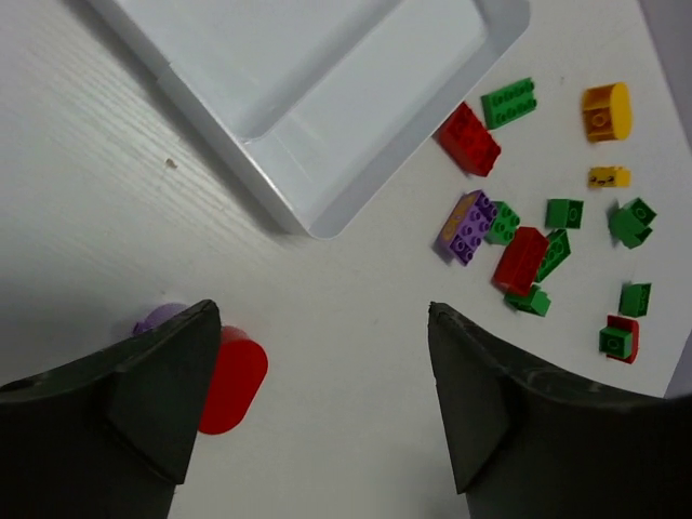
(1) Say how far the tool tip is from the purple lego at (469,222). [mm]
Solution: 261
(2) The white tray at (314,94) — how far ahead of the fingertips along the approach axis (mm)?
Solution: 197
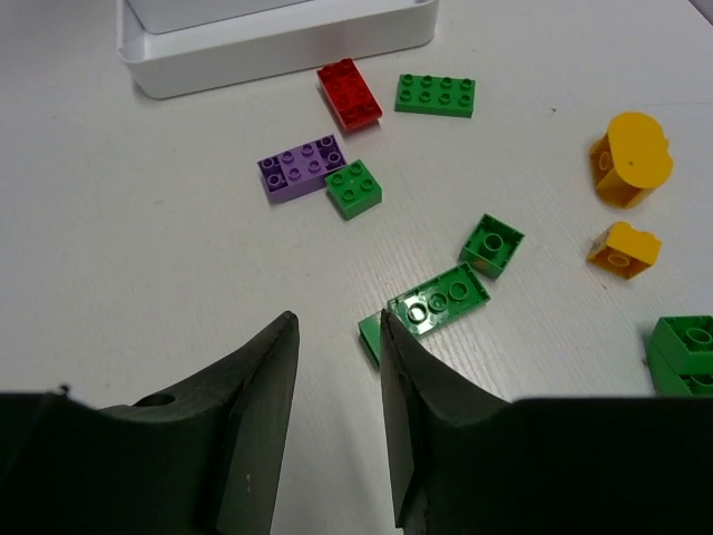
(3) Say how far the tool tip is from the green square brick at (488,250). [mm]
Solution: 180
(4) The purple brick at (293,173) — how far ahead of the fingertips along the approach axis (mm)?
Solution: 186
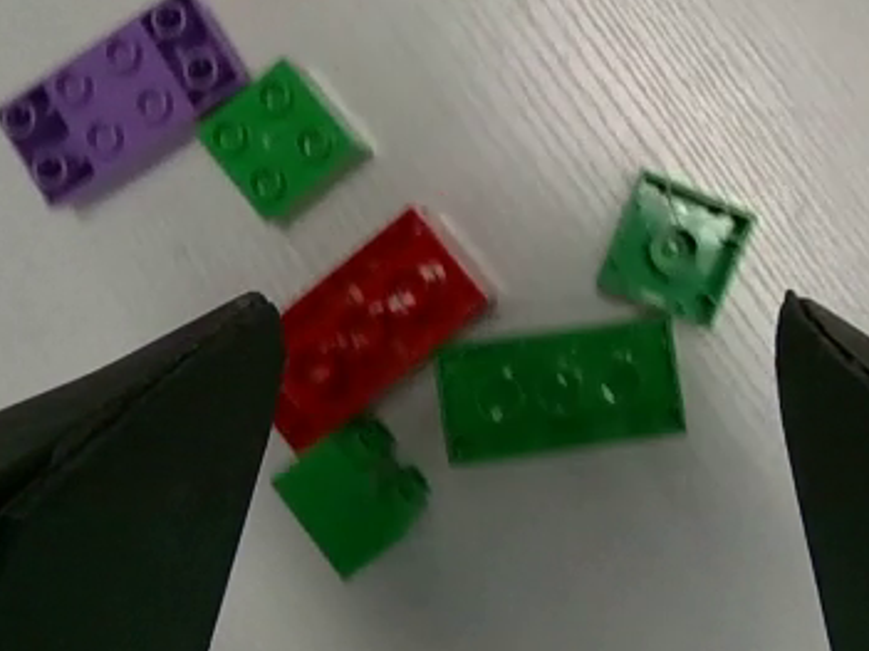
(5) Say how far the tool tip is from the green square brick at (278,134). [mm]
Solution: 131
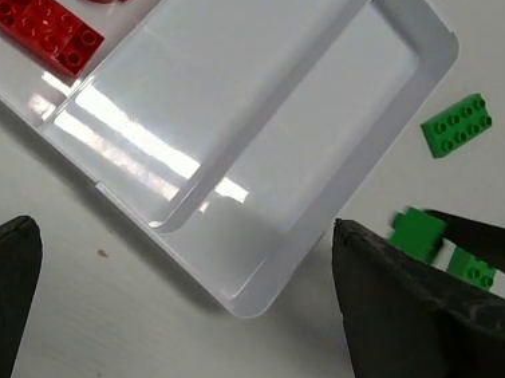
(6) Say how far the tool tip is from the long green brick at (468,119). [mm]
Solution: 377
